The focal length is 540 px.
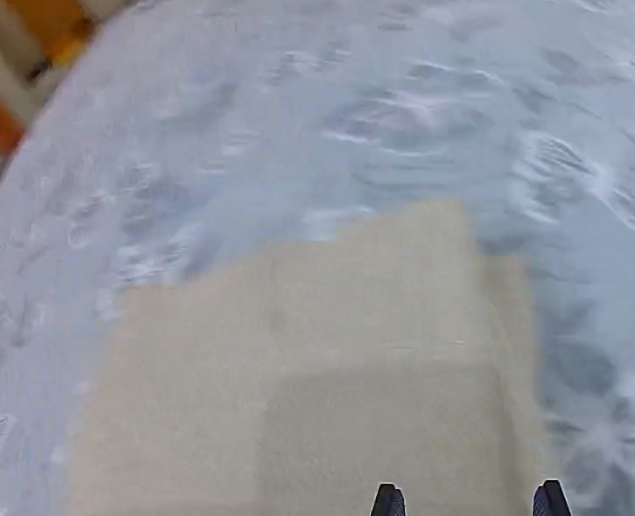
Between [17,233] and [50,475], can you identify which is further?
[17,233]

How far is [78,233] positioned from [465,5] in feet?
1.669

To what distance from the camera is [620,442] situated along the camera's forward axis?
197 mm

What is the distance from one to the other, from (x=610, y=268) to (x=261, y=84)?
0.474m

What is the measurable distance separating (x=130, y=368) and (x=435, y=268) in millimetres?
183

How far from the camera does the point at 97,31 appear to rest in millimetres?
1905

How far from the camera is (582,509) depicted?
0.188 m

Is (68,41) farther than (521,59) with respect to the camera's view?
Yes

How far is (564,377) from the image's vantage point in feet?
0.759

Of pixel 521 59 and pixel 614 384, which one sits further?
pixel 521 59

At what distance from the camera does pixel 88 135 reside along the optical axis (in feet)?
2.884

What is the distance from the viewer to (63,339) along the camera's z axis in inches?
19.53

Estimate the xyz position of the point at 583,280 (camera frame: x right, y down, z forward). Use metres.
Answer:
(0.138, 0.009, 0.259)

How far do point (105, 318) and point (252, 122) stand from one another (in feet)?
0.795

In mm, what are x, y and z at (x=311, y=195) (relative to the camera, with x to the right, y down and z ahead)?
(-6, -48, 418)

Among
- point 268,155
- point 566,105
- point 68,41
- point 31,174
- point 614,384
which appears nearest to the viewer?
point 614,384

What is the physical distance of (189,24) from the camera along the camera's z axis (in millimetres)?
1053

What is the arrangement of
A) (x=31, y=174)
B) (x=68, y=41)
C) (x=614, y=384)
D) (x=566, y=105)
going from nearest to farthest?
(x=614, y=384) → (x=566, y=105) → (x=31, y=174) → (x=68, y=41)

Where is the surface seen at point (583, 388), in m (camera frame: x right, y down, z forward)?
(0.122, 0.059, 0.223)

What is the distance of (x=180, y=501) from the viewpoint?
208 mm

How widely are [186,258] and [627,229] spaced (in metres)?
0.340

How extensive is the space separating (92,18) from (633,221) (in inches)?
85.53

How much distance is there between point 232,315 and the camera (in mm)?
282
